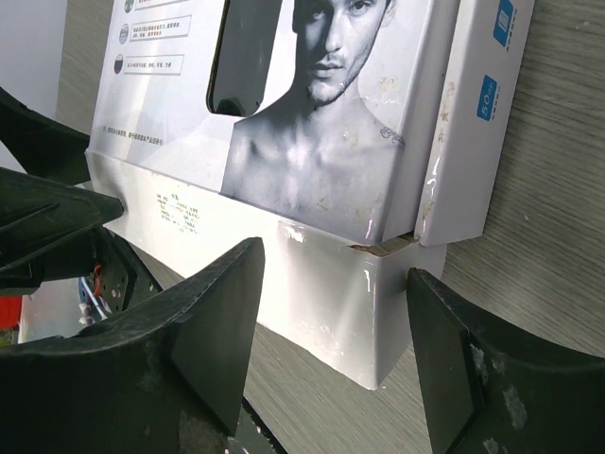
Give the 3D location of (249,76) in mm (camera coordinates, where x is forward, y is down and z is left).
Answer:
(180, -66, 23)

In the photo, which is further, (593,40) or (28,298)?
(28,298)

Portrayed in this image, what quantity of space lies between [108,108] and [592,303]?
299mm

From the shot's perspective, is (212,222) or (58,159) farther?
(58,159)

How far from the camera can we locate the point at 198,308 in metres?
0.094

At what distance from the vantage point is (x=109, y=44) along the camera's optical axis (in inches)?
11.44

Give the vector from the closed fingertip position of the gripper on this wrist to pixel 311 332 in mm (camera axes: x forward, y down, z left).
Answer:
(12, 24, 6)

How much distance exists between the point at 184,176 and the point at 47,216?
0.113 meters

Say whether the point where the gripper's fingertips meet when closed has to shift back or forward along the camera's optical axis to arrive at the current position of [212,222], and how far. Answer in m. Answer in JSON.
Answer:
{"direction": "forward", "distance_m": 0.049}

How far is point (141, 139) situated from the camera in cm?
24.8

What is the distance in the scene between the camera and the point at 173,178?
21.8cm

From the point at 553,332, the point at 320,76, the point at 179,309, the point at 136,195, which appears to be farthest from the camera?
the point at 136,195

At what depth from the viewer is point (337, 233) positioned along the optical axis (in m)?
0.142

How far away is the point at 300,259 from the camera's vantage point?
0.514 ft

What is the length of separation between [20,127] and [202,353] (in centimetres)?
30.3

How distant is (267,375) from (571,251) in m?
0.228

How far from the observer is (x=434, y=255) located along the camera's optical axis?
0.163 m

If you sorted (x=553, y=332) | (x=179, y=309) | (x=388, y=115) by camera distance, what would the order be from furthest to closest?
(x=553, y=332) → (x=388, y=115) → (x=179, y=309)

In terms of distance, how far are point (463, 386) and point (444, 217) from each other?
0.078m

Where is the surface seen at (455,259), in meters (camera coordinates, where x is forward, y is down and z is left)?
(0.201, 0.017, -0.077)

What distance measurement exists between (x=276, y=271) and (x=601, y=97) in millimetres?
149

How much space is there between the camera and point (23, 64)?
2.100 feet

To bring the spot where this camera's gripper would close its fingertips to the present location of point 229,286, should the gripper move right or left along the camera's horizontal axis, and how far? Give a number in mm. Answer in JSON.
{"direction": "left", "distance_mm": 30}

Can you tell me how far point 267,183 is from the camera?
168mm

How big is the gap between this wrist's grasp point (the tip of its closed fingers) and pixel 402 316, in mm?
32

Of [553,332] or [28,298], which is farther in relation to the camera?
[28,298]

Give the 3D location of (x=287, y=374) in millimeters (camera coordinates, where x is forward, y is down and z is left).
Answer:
(295, 106, 10)
